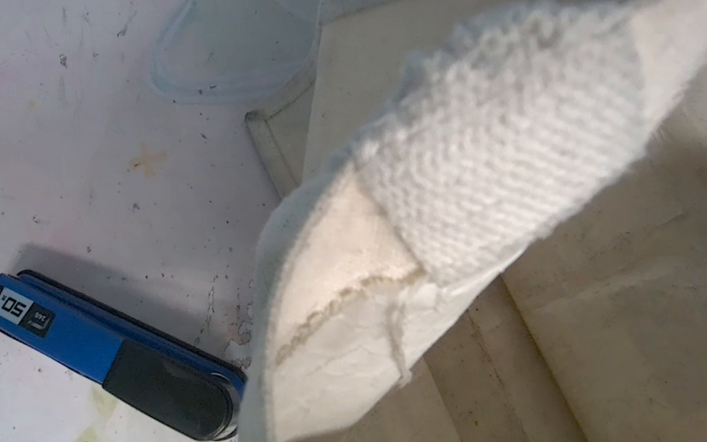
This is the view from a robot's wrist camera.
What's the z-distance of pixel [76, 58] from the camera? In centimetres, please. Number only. 28.4
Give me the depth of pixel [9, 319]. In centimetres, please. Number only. 21.0
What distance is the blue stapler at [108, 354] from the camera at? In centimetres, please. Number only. 20.6
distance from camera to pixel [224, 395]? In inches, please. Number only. 8.2
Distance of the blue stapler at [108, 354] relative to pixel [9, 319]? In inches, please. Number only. 2.3
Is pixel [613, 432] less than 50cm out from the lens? Yep
